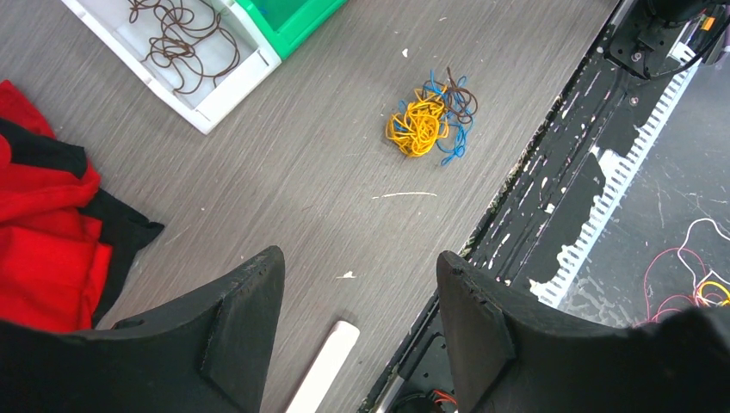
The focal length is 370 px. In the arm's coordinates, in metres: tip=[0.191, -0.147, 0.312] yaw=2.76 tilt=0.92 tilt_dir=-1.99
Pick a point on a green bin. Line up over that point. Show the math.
Green bin: pixel (287, 19)
Where the gripper would land: (350, 236)
Gap right in the picture ≈ -0.069 m
Gap up in the picture ≈ 0.235 m
Picture right, in the arm's axes = (cos(yaw), sin(yaw)) = (cos(2.76), sin(2.76)) = (-0.928, 0.372)
Picture up, in the arm's axes = (-sin(yaw), cos(yaw)) = (-0.372, -0.928)
Move = gap right × picture right + gap up × picture up = -0.069 × (-0.928, 0.372) + 0.235 × (-0.372, -0.928) = (-0.023, -0.244) m
Goal = tip + move = (0.191, -0.147) + (-0.023, -0.244) = (0.168, -0.391) m
Distance to move = √((-0.023)² + (-0.244)²) = 0.245 m
Lined up before the move (within 0.02 m)? 0.245 ≥ 0.02, so no
